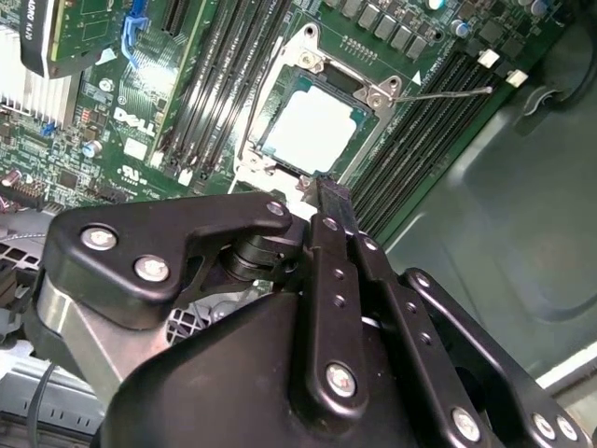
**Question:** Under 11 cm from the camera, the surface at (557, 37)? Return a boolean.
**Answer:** False

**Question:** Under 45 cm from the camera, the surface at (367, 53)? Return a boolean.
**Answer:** True

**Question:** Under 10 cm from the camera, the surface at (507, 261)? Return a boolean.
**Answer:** False

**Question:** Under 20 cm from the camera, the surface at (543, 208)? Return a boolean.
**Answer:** True

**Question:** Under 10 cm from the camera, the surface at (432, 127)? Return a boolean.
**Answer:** False

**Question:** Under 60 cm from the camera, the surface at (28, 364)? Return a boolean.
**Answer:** True

